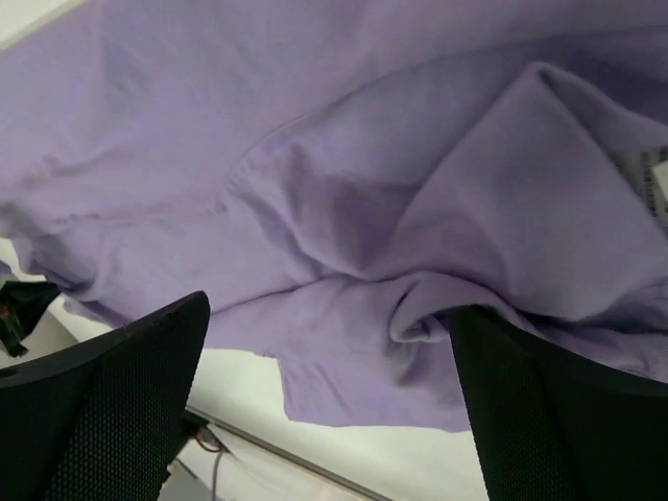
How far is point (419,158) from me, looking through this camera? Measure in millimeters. Estimated at 154 mm.
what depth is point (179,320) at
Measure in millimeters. Approximately 122 mm.
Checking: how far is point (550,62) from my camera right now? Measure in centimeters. The camera is 11.5 cm from point (550,62).
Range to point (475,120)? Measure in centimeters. Maybe 13.5 cm.
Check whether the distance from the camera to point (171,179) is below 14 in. yes
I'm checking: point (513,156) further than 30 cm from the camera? no
